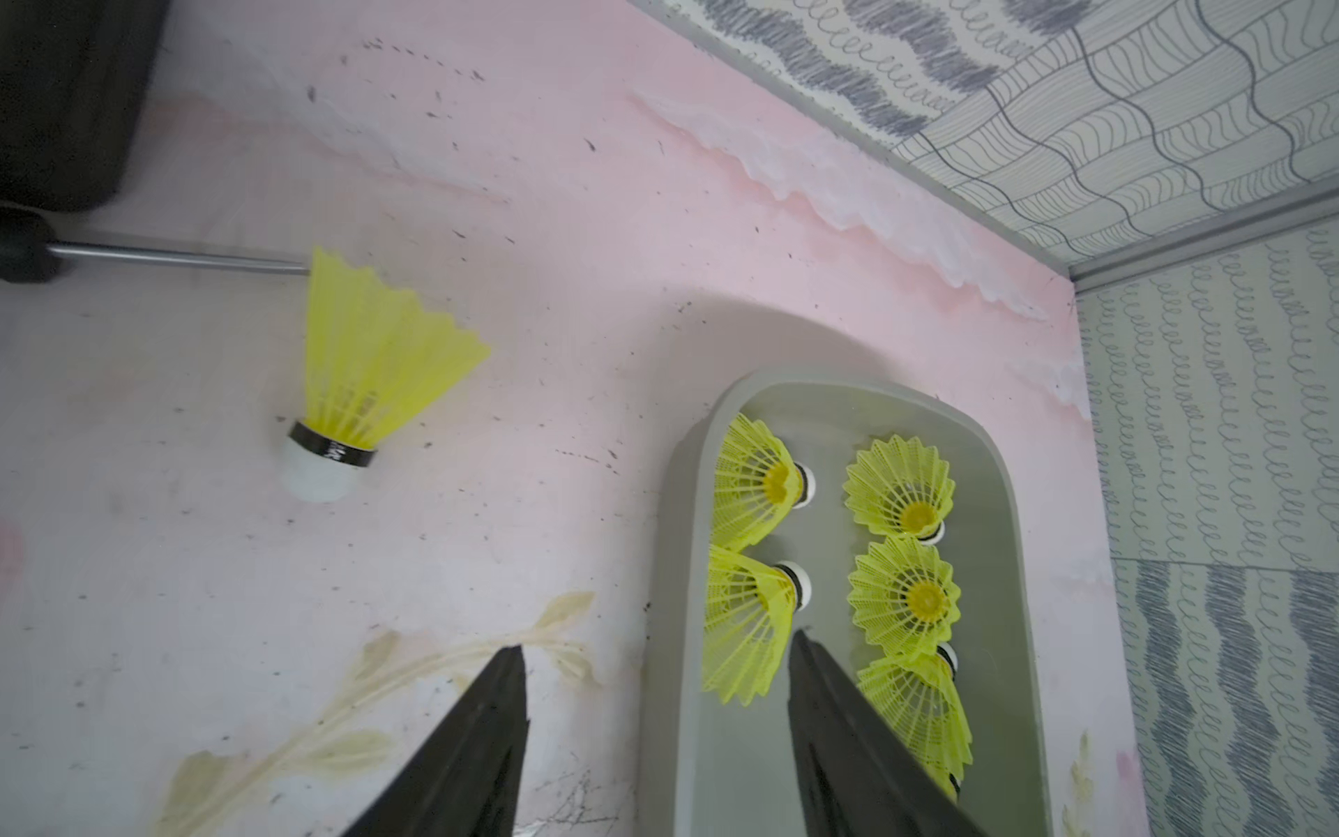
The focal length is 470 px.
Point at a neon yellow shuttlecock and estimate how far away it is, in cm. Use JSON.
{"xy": [899, 486], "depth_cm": 30.4}
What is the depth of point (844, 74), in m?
0.372
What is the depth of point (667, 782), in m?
0.174
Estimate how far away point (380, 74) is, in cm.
21.3
